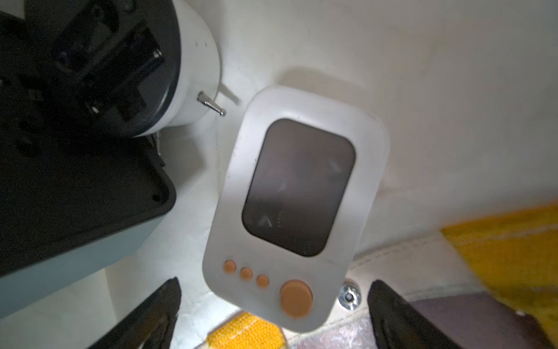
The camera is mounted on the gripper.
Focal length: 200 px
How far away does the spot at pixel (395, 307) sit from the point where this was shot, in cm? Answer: 7.4 centimeters, roughly.
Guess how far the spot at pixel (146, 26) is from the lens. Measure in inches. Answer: Maybe 3.5 inches.
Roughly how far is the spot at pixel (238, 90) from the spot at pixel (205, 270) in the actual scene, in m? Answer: ~0.097 meters
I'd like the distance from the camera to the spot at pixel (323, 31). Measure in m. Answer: Somewhere near 0.109 meters.
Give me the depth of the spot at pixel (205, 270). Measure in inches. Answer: 3.9 inches or so.
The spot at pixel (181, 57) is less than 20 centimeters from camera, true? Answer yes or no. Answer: yes
